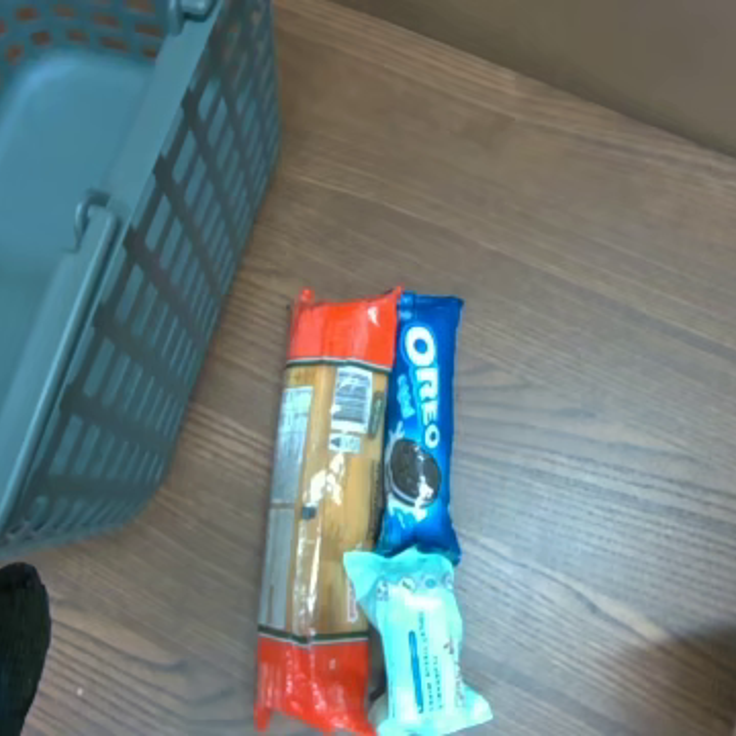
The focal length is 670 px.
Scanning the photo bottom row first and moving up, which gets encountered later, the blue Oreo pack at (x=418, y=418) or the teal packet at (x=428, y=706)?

the blue Oreo pack

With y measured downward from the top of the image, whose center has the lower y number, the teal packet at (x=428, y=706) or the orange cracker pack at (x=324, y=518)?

the orange cracker pack

